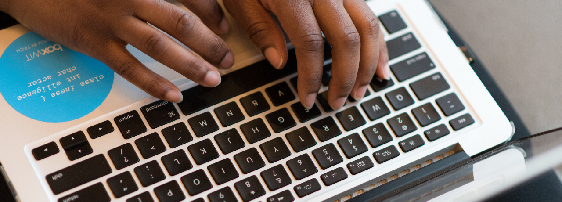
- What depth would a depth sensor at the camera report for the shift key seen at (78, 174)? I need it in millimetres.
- 307 millimetres.
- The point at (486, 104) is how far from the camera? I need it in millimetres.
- 354 millimetres.
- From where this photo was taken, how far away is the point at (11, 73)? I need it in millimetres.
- 328 millimetres.
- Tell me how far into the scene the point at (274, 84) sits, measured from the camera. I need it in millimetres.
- 348 millimetres.
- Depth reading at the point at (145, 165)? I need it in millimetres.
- 312 millimetres.
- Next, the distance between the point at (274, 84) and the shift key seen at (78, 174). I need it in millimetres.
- 149 millimetres.
